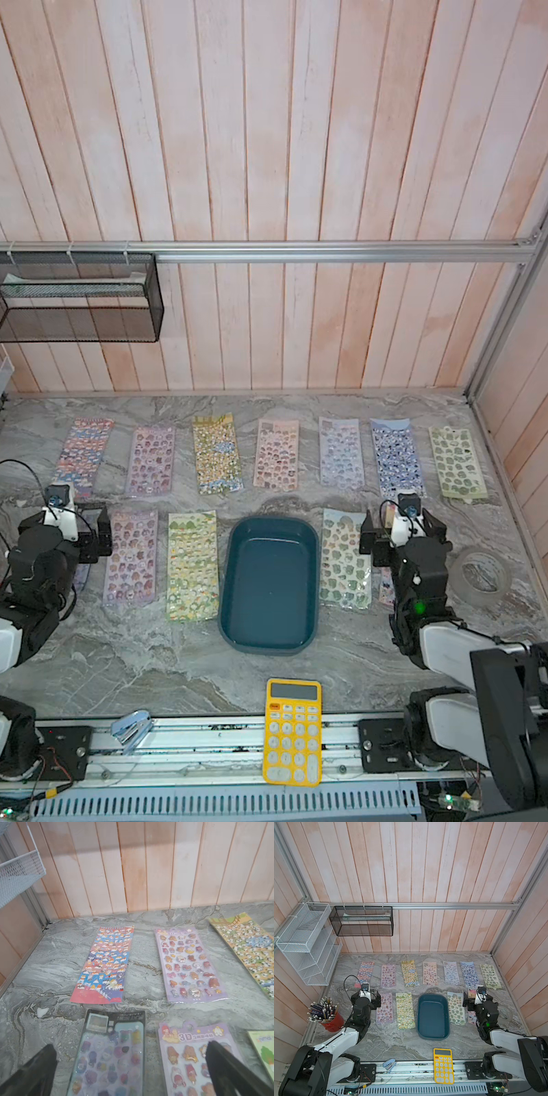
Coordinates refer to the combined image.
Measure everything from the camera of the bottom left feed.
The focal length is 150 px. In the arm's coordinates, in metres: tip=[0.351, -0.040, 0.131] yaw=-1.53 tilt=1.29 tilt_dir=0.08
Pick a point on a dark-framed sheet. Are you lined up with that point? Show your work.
Dark-framed sheet: at (110, 1059)
Going straight down, the gripper lands at: (143, 1089)
Offset right in the picture ≈ -0.041 m
Offset up in the picture ≈ 0.031 m
Picture right, in the arm's axes = (cos(yaw), sin(yaw)) = (cos(-1.53), sin(-1.53)) = (0.041, -0.999)
Picture up, in the arm's axes = (-sin(yaw), cos(yaw)) = (0.999, 0.041)
Move = offset right × picture right + offset up × picture up = -0.041 × (0.041, -0.999) + 0.031 × (0.999, 0.041) = (0.029, 0.042) m
Target = tip + move = (0.351, -0.040) + (0.029, 0.042) = (0.380, 0.002) m
Length of the move = √(0.029² + 0.042²) = 0.051 m
Lined up (within 0.02 m)? 0.051 ≥ 0.02, so no
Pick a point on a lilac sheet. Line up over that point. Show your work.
Lilac sheet: at (184, 1061)
Going straight down, the gripper lands at: (143, 1089)
Offset right in the picture ≈ 0.053 m
Offset up in the picture ≈ 0.026 m
Picture right, in the arm's axes = (cos(yaw), sin(yaw)) = (cos(-1.53), sin(-1.53)) = (0.041, -0.999)
Picture up, in the arm's axes = (-sin(yaw), cos(yaw)) = (0.999, 0.041)
Move = offset right × picture right + offset up × picture up = 0.053 × (0.041, -0.999) + 0.026 × (0.999, 0.041) = (0.028, -0.052) m
Target = tip + move = (0.351, -0.040) + (0.028, -0.052) = (0.379, -0.092) m
Length of the move = √(0.028² + (-0.052)²) = 0.059 m
Already lined up (within 0.02 m)? 0.059 ≥ 0.02, so no
